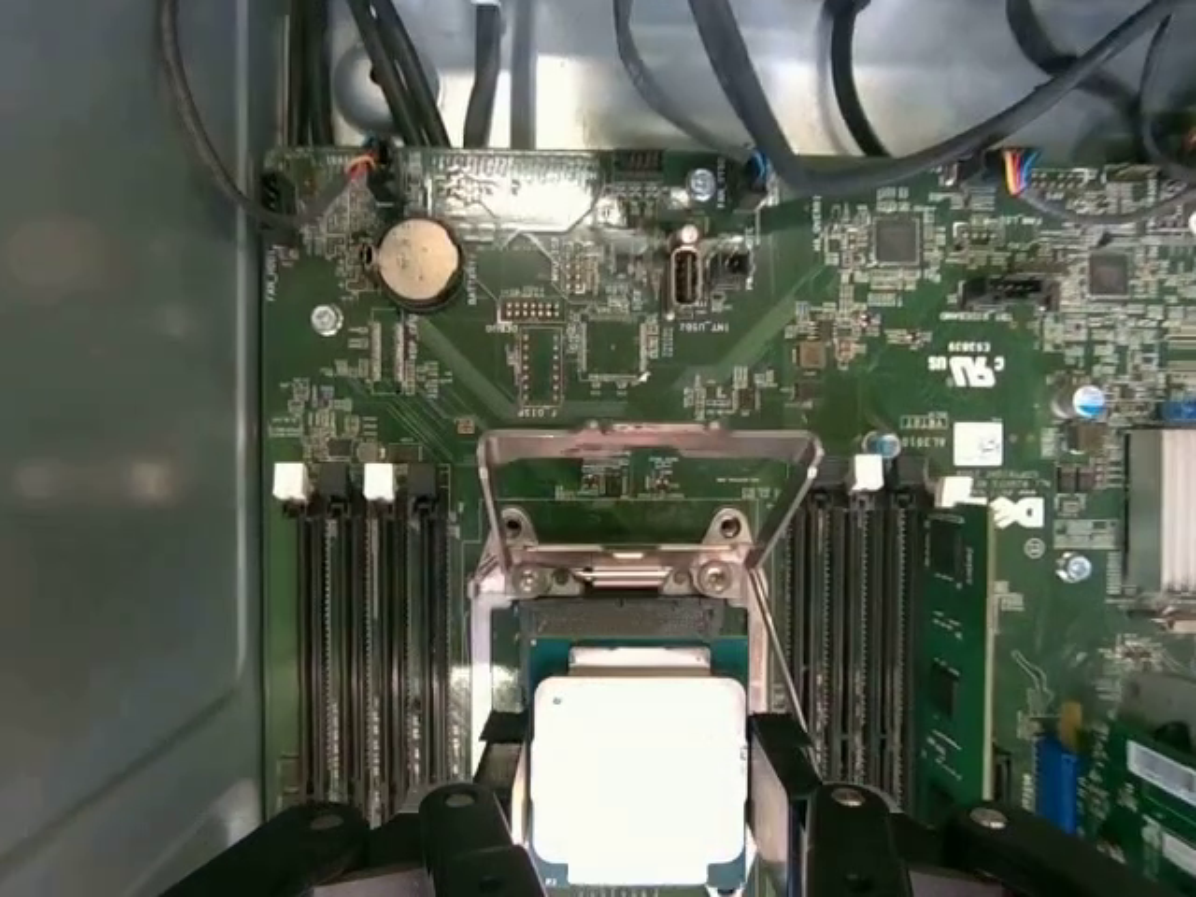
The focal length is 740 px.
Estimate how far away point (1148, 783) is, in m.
0.164
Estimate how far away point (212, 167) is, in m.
0.154
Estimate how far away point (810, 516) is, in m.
0.191
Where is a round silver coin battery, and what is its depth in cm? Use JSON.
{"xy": [417, 264], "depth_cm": 18.2}
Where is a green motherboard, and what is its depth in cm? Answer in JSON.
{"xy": [617, 346], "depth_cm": 19.1}
